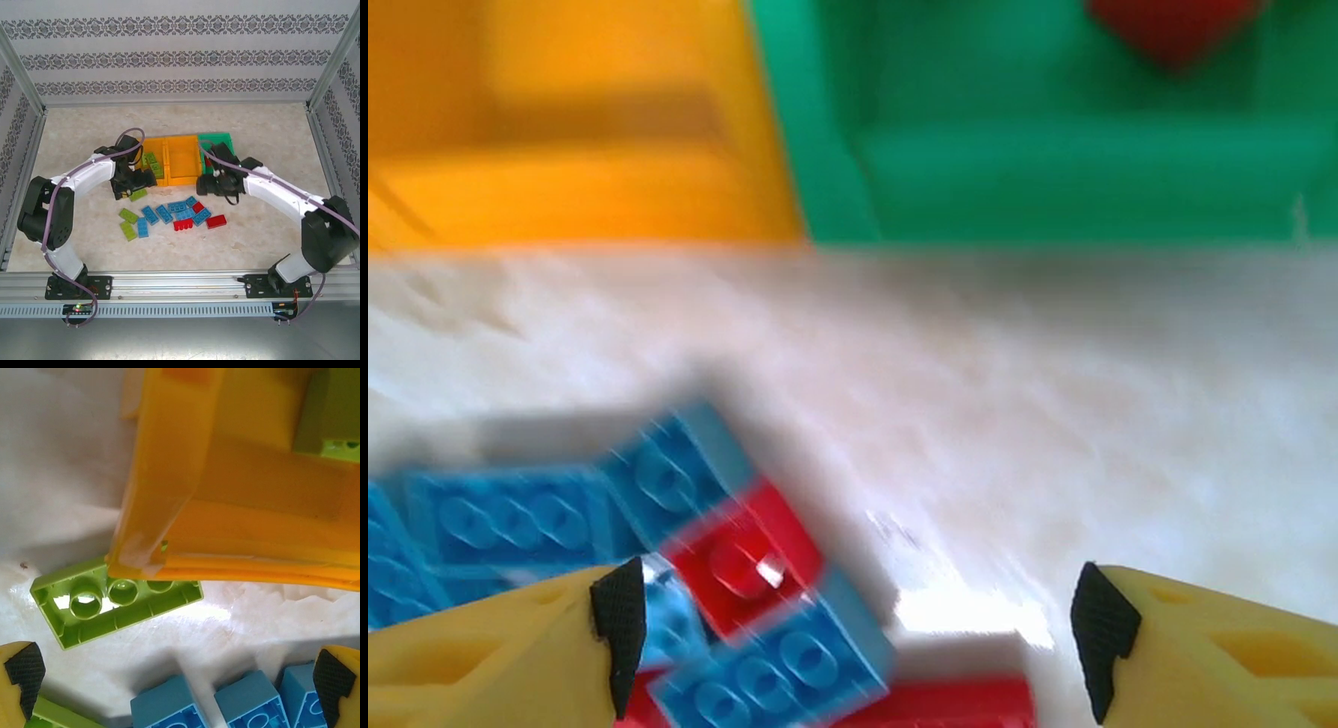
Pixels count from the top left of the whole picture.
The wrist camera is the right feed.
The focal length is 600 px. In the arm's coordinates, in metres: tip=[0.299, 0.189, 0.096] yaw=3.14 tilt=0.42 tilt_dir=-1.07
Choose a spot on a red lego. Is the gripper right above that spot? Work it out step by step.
Red lego: at (1173, 25)
Going straight down, the gripper lands at: (917, 464)
Gap right in the image ≈ 0.061 m
Gap up in the image ≈ 0.110 m
Image right, in the arm's axes = (cos(yaw), sin(yaw)) = (cos(3.14), sin(3.14)) = (-1.000, 0.002)
Image up, in the arm's axes = (-sin(yaw), cos(yaw)) = (-0.002, -1.000)
Move = gap right · image right + gap up · image up = 0.061 · (-1.000, 0.002) + 0.110 · (-0.002, -1.000) = (-0.061, -0.110) m
New position = tip + move = (0.299, 0.189) + (-0.061, -0.110) = (0.238, 0.079) m
Distance to move = √((-0.061)² + (-0.110)²) = 0.126 m
Lined up (within 0.02 m)? 0.126 ≥ 0.02, so no
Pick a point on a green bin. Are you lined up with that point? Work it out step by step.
Green bin: at (1051, 167)
Going straight down, the gripper lands at: (917, 464)
Gap right in the image ≈ 0.032 m
Gap up in the image ≈ 0.074 m
Image right, in the arm's axes = (cos(yaw), sin(yaw)) = (cos(3.14), sin(3.14)) = (-1.000, 0.002)
Image up, in the arm's axes = (-sin(yaw), cos(yaw)) = (-0.002, -1.000)
Move = gap right · image right + gap up · image up = 0.032 · (-1.000, 0.002) + 0.074 · (-0.002, -1.000) = (-0.032, -0.074) m
New position = tip + move = (0.299, 0.189) + (-0.032, -0.074) = (0.267, 0.115) m
Distance to move = √((-0.032)² + (-0.074)²) = 0.081 m
Lined up (within 0.02 m)? 0.081 ≥ 0.02, so no
